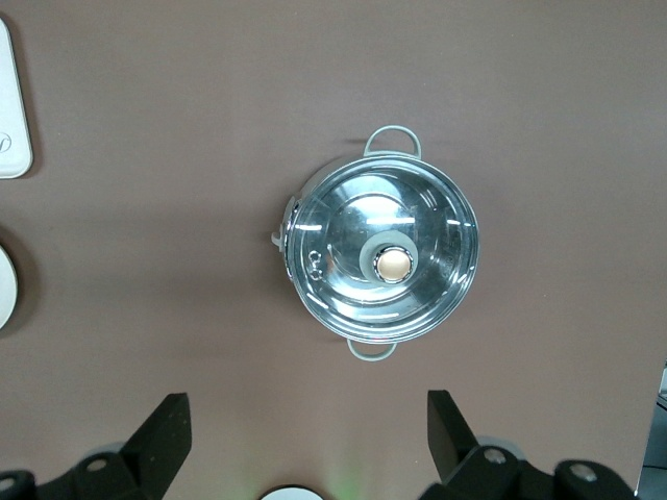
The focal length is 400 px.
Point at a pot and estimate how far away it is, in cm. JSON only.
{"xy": [383, 257], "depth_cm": 45.4}
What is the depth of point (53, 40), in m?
0.540
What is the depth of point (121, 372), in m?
0.656
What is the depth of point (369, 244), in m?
0.469
